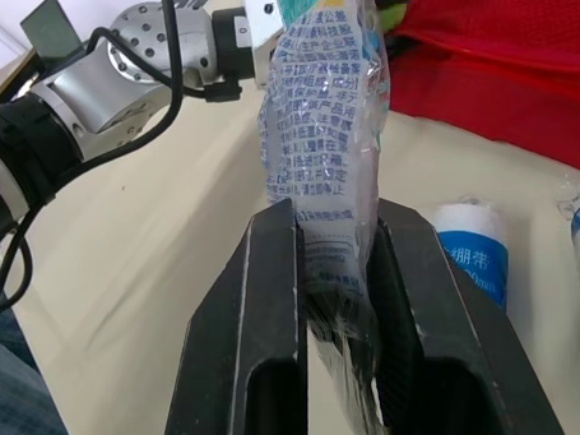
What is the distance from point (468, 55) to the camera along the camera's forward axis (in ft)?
0.90

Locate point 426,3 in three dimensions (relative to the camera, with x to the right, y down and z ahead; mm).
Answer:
(93, -146, 332)

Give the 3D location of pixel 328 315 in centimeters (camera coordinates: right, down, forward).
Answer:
(0.6, 1.4, 7.5)

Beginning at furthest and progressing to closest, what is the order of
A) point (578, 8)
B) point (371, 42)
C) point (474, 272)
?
point (578, 8) → point (474, 272) → point (371, 42)

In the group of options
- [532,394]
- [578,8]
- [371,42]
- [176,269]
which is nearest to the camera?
[532,394]

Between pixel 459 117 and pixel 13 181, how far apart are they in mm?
248

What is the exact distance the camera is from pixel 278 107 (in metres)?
0.09

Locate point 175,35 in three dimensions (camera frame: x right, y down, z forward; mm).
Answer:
(-66, -104, 277)

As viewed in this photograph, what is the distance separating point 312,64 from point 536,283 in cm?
15.5

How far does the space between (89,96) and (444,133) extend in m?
0.21

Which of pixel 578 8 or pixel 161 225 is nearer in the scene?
pixel 578 8

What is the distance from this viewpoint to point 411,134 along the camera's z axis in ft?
0.94

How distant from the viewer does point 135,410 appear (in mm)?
293

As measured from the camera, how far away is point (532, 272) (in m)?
0.20

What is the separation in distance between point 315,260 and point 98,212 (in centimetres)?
44.9

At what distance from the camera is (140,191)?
45.0cm

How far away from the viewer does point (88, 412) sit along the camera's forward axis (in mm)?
320

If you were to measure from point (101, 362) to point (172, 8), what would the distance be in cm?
23.7

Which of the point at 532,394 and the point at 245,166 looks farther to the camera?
the point at 245,166

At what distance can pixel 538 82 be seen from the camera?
0.24 meters

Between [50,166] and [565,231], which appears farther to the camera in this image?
[50,166]

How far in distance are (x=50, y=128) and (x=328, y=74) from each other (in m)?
0.25

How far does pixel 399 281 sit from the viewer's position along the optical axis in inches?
2.54
